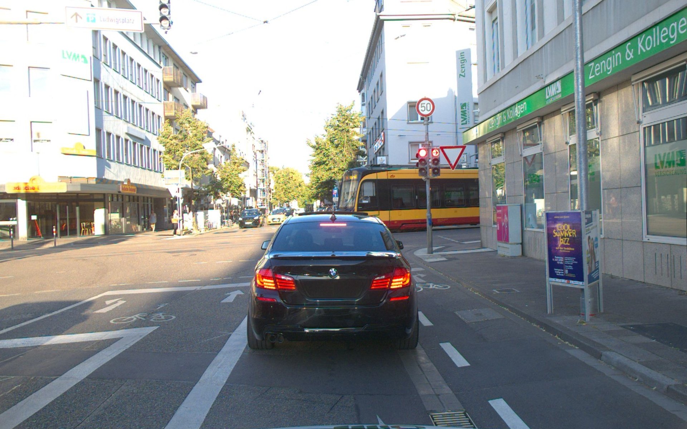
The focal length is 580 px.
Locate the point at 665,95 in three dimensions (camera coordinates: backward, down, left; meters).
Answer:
(-9.45, -1.80, -5.18)

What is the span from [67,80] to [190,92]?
100ft

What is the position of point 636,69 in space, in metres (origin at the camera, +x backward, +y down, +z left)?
(-9.13, -2.12, -4.53)

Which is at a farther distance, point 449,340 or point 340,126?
point 340,126

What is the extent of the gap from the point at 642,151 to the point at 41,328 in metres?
9.38

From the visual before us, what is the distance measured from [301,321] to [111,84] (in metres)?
38.8

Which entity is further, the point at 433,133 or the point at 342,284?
the point at 433,133

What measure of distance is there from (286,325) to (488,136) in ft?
42.8

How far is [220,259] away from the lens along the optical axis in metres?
17.8

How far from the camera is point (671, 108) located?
8.70 metres

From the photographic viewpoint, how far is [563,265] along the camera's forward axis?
23.8 feet

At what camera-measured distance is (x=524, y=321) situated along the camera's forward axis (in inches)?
289

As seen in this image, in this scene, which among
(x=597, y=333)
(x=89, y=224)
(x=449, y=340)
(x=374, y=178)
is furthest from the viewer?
(x=89, y=224)

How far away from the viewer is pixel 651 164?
941cm

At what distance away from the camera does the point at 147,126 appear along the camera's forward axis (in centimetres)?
4845

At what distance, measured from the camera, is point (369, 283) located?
18.6 ft

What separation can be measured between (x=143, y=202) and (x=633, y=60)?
45.3 meters

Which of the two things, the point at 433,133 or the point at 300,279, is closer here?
the point at 300,279

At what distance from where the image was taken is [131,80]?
146 feet

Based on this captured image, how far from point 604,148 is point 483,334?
556 centimetres

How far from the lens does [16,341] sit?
22.8 feet

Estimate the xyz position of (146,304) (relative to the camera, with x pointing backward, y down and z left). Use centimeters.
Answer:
(-971, 149, 341)

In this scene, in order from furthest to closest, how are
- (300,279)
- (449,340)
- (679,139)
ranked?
1. (679,139)
2. (449,340)
3. (300,279)
